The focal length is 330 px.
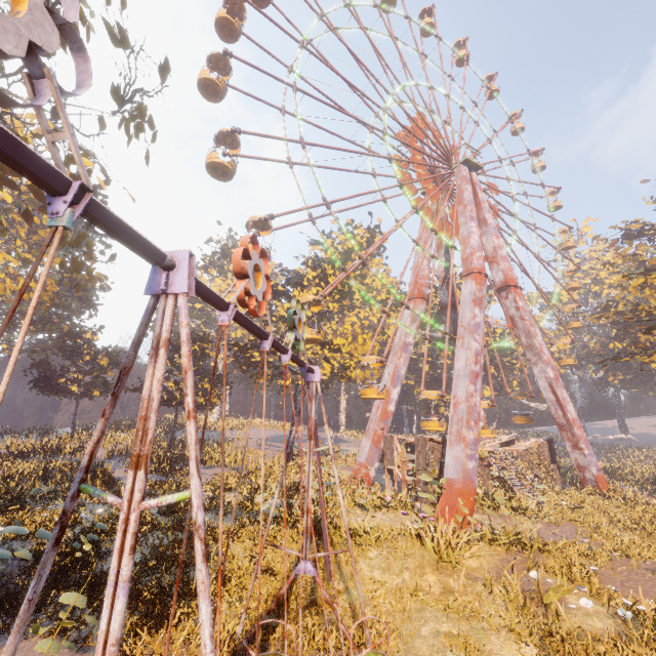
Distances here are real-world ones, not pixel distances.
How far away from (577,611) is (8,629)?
548 inches

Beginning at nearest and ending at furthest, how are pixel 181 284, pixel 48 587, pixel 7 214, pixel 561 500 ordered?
pixel 181 284, pixel 48 587, pixel 7 214, pixel 561 500

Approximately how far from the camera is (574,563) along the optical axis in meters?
10.7

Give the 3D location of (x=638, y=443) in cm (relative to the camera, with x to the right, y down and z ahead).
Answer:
(6251, 2325, 6612)

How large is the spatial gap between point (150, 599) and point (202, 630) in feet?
34.9

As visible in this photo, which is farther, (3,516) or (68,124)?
(3,516)

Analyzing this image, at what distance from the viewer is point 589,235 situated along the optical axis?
68125mm

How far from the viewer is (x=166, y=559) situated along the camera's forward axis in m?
11.4

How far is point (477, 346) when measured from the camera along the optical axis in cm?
2058

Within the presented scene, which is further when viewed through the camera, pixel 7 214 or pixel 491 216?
pixel 491 216

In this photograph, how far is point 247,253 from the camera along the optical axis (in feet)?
15.1

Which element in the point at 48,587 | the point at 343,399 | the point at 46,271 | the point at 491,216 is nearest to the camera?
the point at 46,271

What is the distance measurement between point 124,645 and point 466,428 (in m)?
16.3

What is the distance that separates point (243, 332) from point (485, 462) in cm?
4759

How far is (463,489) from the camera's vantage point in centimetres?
1642

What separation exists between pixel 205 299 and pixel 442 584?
11146 millimetres

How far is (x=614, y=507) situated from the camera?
1928 cm

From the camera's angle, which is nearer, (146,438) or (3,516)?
(146,438)

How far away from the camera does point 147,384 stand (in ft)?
8.84

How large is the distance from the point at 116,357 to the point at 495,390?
53129mm

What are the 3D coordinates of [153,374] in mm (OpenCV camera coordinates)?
(-1456, 389, 2732)

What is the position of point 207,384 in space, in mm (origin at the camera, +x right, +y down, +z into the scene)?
(-11228, 5303, 30578)

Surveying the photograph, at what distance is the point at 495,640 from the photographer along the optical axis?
7.43m
